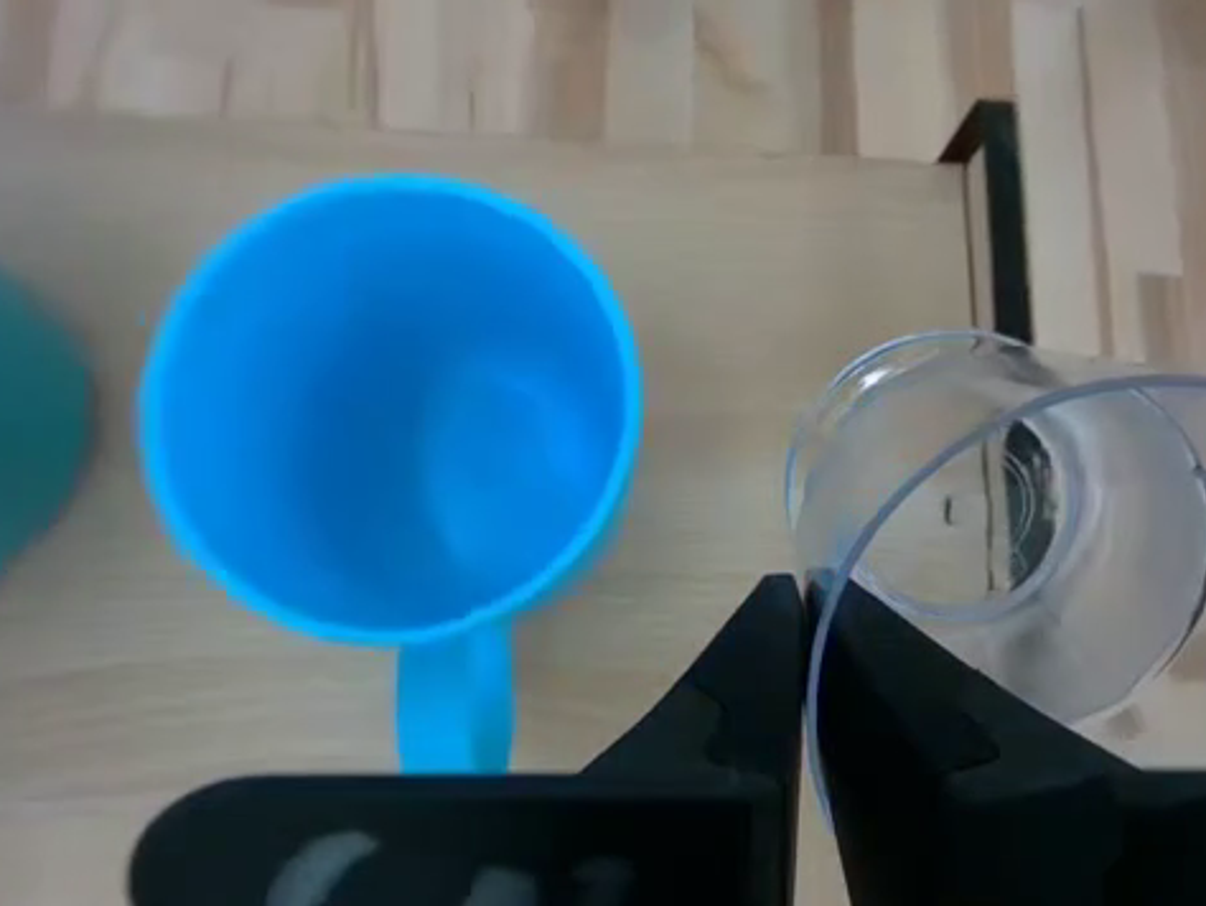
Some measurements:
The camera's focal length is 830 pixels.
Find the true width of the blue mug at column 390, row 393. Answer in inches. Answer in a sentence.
The estimated width of the blue mug at column 390, row 393 is 3 inches.
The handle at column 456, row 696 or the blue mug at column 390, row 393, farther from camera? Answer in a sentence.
Between the handle at column 456, row 696 and the blue mug at column 390, row 393, the object deeper in the scene is the blue mug.
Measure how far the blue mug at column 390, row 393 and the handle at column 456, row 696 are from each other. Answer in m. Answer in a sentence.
Measured point to point, the blue mug at column 390, row 393 and the handle at column 456, row 696 are 0.10 metres apart.
